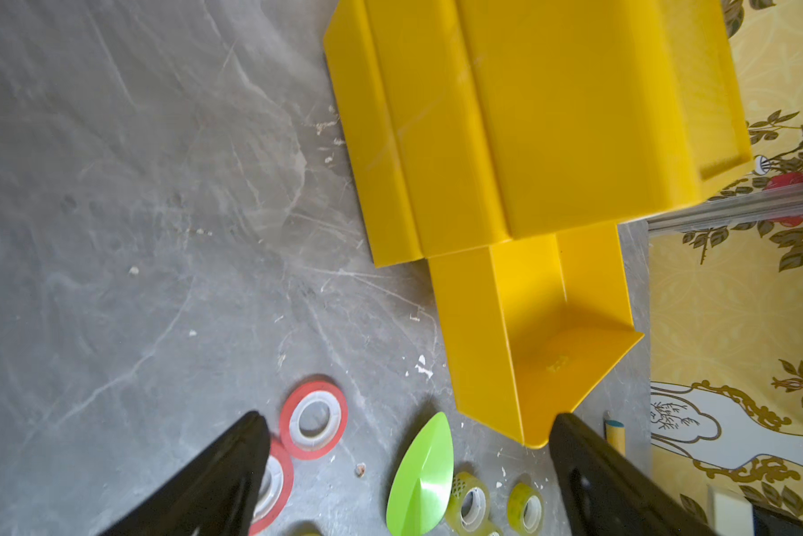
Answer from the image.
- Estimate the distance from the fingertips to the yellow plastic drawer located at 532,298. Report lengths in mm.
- The yellow plastic drawer located at 532,298 is 227 mm away.
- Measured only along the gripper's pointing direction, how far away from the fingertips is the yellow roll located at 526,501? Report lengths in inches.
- About 4.9 in, forward only.
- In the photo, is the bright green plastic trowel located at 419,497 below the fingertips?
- Yes.
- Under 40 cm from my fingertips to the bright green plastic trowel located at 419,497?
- yes
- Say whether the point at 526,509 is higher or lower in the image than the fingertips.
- In the image, the point at 526,509 appears lower than the fingertips.
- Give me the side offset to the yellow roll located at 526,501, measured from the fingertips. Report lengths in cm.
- About 13.9 cm right, I think.
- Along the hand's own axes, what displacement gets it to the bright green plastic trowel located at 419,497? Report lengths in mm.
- The TCP reaches the bright green plastic trowel located at 419,497 after a tool-frame translation of 14 mm right, 223 mm down and 93 mm forward.
